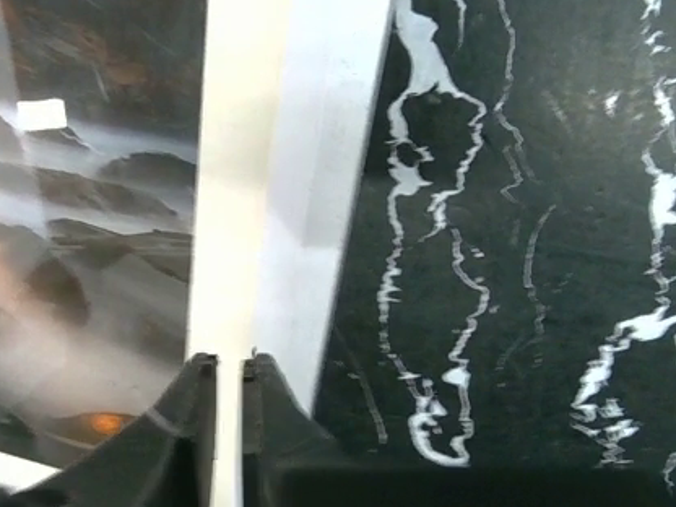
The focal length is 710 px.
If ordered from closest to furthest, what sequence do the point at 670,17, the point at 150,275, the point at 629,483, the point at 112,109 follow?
the point at 629,483 < the point at 670,17 < the point at 112,109 < the point at 150,275

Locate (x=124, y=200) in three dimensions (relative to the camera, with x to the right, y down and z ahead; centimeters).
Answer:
(-6.3, -1.6, 20.4)

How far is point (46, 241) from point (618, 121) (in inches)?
6.53

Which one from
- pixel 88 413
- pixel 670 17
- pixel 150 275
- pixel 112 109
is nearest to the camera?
pixel 670 17

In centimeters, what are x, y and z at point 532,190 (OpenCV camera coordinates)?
(5.1, -1.6, 19.3)

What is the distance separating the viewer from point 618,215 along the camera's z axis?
0.633 ft

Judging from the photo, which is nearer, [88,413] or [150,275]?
[150,275]

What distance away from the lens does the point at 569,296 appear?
8.15 inches

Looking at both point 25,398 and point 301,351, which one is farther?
point 25,398

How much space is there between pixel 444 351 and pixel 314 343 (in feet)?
0.133

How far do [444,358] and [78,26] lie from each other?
0.470 feet

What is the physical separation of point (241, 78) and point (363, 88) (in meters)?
0.031

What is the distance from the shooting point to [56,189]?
204mm

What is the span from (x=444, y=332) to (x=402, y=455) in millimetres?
56

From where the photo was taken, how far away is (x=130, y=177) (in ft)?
0.654

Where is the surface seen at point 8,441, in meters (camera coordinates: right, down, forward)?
(-0.133, 0.076, 0.269)

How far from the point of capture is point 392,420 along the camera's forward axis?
24.0 cm

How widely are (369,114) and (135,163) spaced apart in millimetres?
67

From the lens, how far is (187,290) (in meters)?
0.215

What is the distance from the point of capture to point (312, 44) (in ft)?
0.574

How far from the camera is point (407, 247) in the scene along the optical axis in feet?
0.679

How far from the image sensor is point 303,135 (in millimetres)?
186

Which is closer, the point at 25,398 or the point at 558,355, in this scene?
the point at 558,355
